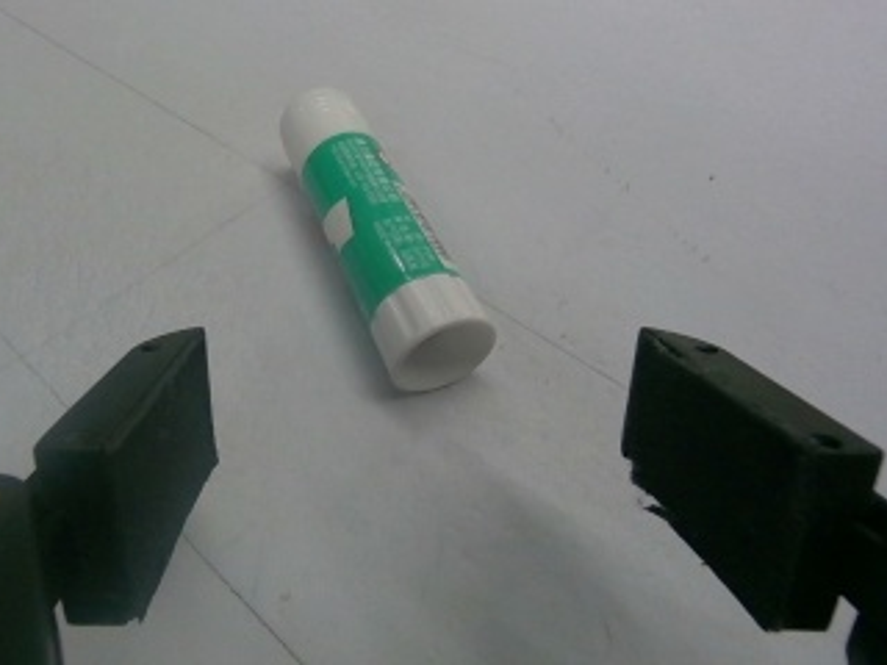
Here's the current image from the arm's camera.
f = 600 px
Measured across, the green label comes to 0.8 inches.
